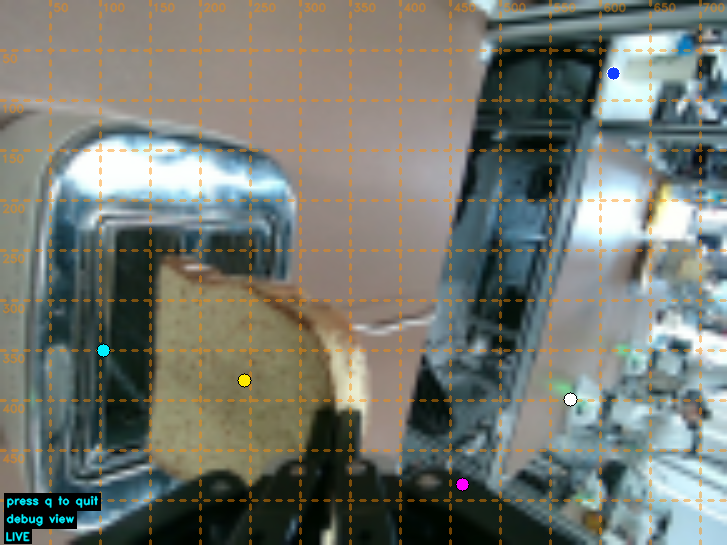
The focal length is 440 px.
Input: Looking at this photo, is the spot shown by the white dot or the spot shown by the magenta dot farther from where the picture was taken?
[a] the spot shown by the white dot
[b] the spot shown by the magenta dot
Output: [a] the spot shown by the white dot
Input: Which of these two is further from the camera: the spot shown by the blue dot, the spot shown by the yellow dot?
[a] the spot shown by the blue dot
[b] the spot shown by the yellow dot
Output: [a] the spot shown by the blue dot
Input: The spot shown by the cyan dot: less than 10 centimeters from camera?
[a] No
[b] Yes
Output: [a] No
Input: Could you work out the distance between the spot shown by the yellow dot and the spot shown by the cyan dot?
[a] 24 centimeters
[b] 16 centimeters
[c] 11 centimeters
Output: [c] 11 centimeters
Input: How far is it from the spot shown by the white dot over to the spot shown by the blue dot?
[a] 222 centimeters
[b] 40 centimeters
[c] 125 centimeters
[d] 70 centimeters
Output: [c] 125 centimeters
